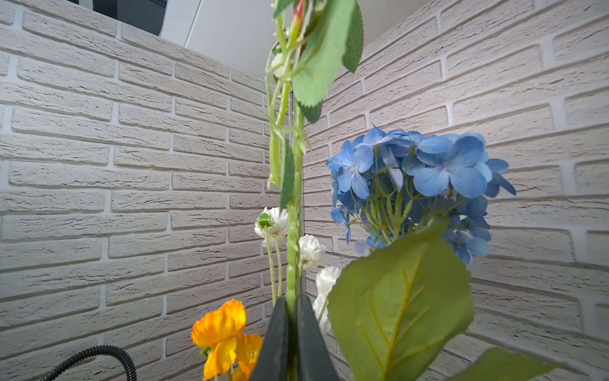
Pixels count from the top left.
<question>How far off is the spot at (x=474, y=73) from the spot at (x=510, y=231)? In centimetres, please.</question>
<answer>Roughly 28.7 centimetres.</answer>
<question>Which is closest to the camera between the spot at (x=474, y=73) and the spot at (x=288, y=316)?</question>
<answer>The spot at (x=288, y=316) sits closer.</answer>
<question>Along the viewing direction, how far away is the spot at (x=76, y=332)? In centimetres, please.</question>
<answer>I'd estimate 42.5 centimetres.</answer>
<question>What is the depth value of the spot at (x=387, y=114)? In centimetres, please.</question>
<answer>The spot at (x=387, y=114) sits about 55.9 centimetres away.</answer>
